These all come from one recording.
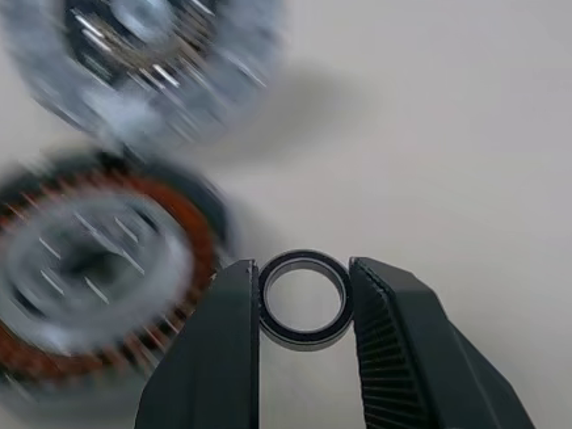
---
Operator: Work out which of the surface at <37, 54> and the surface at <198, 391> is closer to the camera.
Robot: the surface at <198, 391>
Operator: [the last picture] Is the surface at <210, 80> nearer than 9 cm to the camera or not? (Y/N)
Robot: N
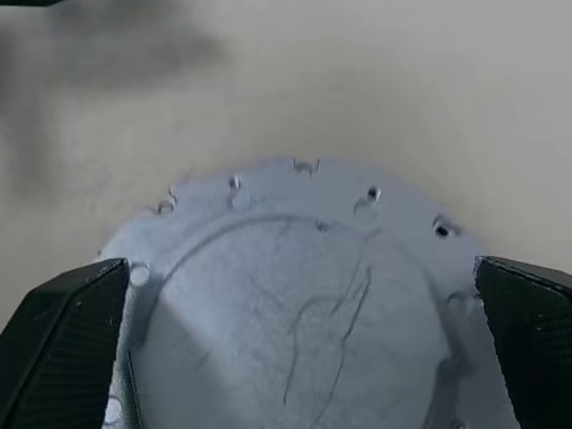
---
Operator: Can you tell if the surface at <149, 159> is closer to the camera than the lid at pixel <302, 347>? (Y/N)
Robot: N
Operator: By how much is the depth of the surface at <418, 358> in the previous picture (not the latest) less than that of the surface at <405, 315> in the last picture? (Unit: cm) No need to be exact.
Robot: 3 cm
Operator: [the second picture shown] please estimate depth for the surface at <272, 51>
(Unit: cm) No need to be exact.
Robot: ~17 cm
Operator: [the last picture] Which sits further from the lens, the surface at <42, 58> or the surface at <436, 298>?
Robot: the surface at <42, 58>
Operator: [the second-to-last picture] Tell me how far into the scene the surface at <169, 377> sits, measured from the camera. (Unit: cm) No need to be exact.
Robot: ~7 cm
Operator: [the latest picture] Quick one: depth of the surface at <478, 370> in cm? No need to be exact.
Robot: ~9 cm
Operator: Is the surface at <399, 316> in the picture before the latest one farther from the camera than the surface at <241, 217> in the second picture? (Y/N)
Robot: N
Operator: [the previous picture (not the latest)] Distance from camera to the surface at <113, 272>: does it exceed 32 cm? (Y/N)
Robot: N
